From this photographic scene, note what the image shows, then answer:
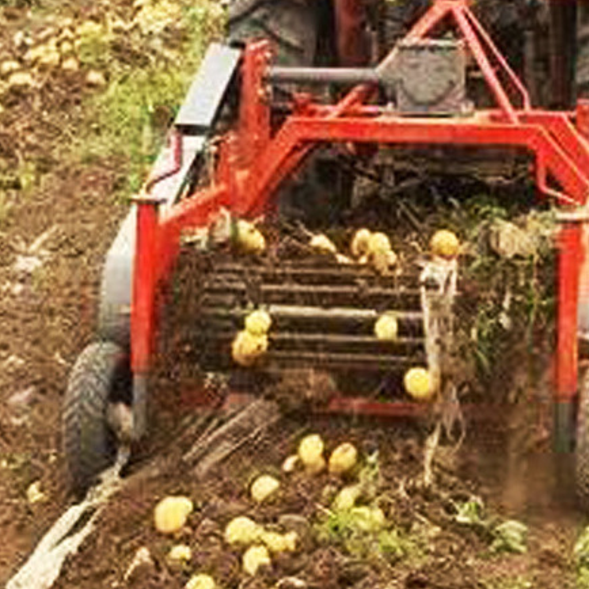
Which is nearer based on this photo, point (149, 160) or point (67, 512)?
point (67, 512)

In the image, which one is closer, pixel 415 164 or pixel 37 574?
pixel 37 574

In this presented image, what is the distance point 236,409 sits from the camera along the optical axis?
7.53 metres

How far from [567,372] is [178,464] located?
4.42ft

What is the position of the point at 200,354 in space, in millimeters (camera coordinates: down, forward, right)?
(210, 7576, -327)

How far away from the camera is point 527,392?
296 inches

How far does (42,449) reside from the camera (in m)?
8.32

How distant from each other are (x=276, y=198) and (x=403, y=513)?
2.05m

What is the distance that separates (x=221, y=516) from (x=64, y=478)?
1.24 metres

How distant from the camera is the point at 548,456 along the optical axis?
292 inches

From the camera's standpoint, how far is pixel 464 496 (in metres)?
7.24

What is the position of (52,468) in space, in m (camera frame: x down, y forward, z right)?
(0.65, 8.17, -0.91)

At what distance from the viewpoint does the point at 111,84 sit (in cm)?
1254

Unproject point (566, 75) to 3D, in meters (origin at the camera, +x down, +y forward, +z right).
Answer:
(-0.93, 9.28, 1.15)

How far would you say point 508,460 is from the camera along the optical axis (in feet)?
24.7

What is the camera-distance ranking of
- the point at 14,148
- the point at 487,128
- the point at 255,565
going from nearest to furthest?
the point at 255,565, the point at 487,128, the point at 14,148

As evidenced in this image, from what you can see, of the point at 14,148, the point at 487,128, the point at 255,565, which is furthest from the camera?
the point at 14,148

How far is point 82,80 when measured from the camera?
504 inches

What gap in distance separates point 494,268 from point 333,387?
0.71 m

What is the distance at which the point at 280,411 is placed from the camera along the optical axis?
748 centimetres

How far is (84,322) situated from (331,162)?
1236mm

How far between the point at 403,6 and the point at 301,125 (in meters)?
1.52
